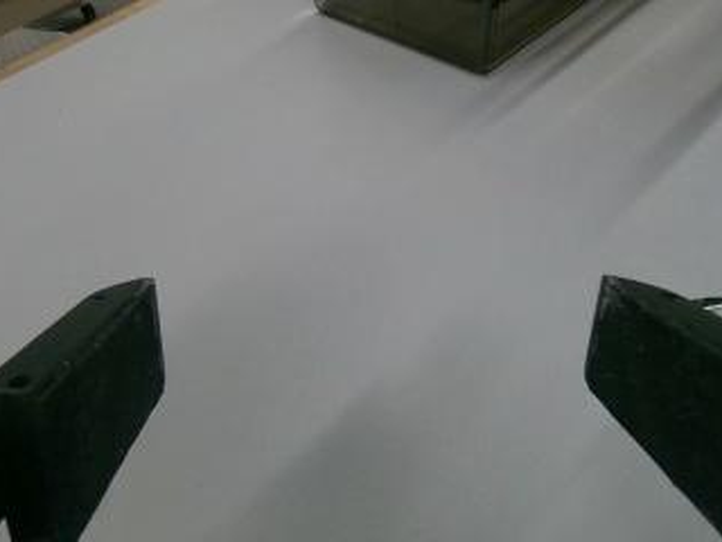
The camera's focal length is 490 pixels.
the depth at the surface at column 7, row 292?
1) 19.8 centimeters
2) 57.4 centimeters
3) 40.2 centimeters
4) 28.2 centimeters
1
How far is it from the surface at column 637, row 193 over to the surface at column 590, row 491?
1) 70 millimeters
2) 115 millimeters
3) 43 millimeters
2
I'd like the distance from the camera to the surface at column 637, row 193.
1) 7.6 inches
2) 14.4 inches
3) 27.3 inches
1
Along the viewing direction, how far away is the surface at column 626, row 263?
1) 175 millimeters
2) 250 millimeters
1
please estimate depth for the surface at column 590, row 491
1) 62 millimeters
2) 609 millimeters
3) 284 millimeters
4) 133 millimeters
4
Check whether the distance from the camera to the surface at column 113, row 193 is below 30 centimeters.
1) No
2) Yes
2
